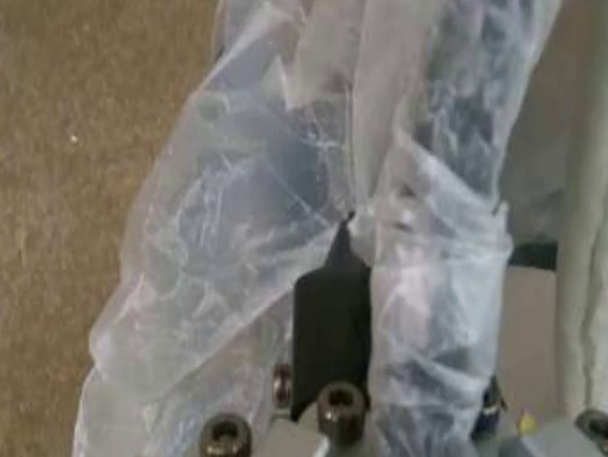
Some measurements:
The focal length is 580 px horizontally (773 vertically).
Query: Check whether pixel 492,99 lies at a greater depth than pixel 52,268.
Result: no
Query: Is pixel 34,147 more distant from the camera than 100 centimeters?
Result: no
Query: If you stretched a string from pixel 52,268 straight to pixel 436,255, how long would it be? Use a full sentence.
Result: A straight line from pixel 52,268 to pixel 436,255 would be 39.8 centimeters long.
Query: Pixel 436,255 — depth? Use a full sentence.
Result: In camera coordinates, pixel 436,255 has a depth of 8.5 centimeters.
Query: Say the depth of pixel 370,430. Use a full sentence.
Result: Along the camera's viewing axis, pixel 370,430 is 9.4 centimeters out.
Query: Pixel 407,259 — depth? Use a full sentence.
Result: The distance from the camera to pixel 407,259 is 8.6 centimeters.
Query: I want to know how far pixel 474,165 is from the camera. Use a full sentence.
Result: Looking through the camera, pixel 474,165 is about 8.5 centimeters away.
